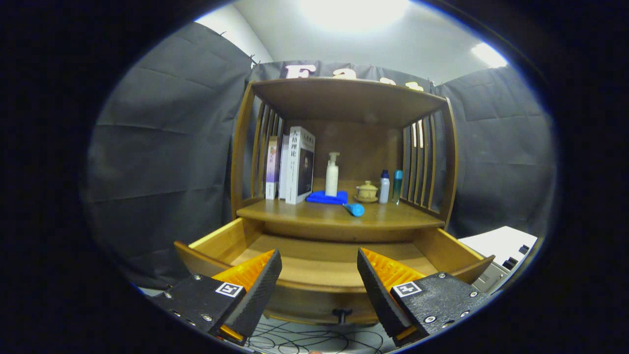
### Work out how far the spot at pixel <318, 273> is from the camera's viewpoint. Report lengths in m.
Approximately 0.290 metres.

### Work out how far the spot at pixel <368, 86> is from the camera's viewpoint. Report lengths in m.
Approximately 0.326 metres.

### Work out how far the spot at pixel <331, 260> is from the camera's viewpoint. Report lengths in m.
Approximately 0.346 metres.

